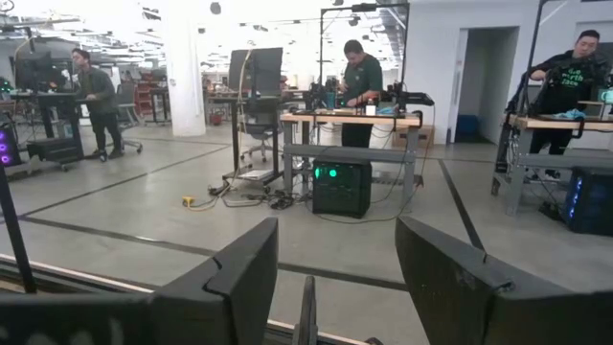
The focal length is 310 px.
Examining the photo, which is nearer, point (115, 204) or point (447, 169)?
point (115, 204)

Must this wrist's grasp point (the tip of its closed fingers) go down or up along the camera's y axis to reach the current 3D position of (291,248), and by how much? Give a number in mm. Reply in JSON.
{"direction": "down", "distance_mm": 507}

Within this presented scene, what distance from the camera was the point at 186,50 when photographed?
5.24 m

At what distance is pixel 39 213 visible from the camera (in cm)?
272.2

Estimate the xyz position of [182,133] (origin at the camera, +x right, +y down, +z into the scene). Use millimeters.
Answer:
(-2265, -735, 5627)

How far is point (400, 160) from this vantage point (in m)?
2.60

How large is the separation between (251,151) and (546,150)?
3.19 meters

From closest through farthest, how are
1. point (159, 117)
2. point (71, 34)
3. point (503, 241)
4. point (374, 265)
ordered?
point (374, 265)
point (503, 241)
point (71, 34)
point (159, 117)

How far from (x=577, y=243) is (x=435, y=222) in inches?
38.70

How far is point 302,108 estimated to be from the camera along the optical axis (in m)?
3.15

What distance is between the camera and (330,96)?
2.88m

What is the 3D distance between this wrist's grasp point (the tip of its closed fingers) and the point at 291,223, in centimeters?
252.9

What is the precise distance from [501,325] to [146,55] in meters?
6.53

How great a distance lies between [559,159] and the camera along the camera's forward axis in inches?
96.97

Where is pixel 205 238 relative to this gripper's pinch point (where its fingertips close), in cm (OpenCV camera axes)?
(-78.6, 46.6, 225.3)

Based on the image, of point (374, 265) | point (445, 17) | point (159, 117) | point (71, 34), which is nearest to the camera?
point (374, 265)

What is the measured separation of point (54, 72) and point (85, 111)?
0.73 meters

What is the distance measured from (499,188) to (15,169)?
18.656 ft

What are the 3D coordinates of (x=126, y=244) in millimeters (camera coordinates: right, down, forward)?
(-1308, 511, 2239)

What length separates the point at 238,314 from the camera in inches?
2.57

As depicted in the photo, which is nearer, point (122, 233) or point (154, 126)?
point (122, 233)

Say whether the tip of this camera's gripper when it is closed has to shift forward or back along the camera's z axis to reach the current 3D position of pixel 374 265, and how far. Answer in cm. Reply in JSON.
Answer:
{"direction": "forward", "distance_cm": 189.7}

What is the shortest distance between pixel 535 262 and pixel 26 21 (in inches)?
257.25

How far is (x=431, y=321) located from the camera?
0.08 m

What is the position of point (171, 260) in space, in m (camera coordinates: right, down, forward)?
(-0.905, 0.573, 2.068)

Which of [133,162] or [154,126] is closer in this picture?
[133,162]

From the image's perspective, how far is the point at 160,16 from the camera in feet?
16.91
